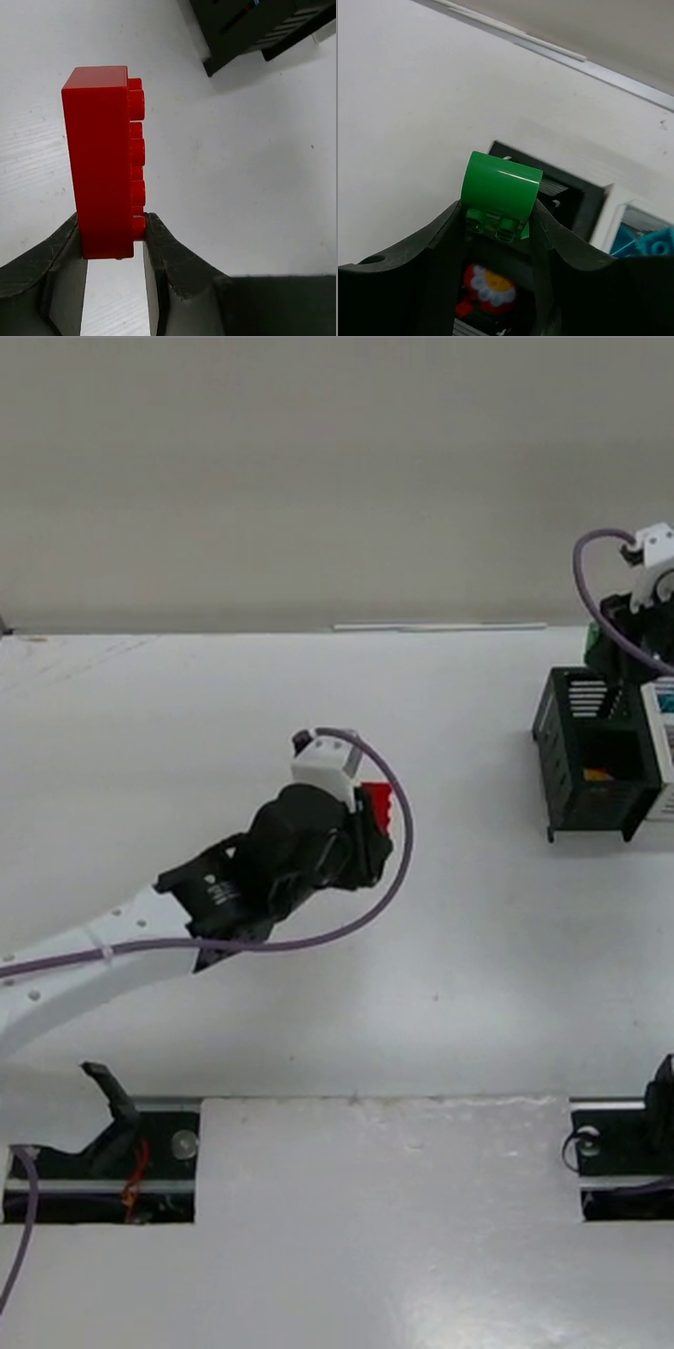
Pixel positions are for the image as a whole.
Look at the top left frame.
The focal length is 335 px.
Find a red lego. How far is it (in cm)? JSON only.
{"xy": [99, 161], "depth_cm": 10.9}
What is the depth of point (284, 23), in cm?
31.5
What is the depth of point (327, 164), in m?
0.45
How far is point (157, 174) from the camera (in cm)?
35.1
